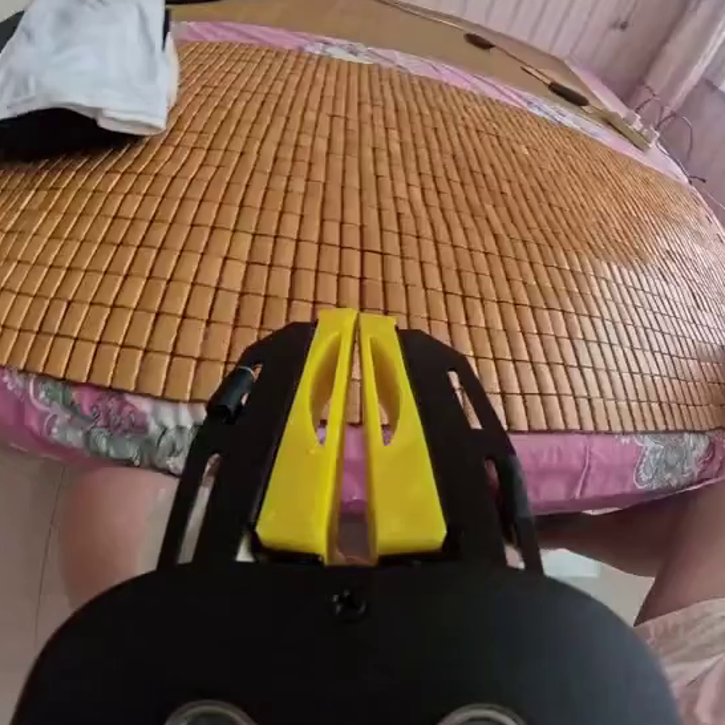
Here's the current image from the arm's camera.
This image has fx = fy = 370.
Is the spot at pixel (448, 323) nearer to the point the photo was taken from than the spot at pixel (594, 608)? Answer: no
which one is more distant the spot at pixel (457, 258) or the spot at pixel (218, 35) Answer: spot at pixel (218, 35)
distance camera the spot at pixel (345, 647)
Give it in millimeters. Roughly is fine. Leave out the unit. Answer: 46
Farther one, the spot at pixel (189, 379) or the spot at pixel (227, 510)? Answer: spot at pixel (189, 379)
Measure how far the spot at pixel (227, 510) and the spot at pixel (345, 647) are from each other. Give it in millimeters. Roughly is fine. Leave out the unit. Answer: 34
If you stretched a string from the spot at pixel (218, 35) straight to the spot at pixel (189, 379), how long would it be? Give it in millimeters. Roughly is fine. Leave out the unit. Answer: 886
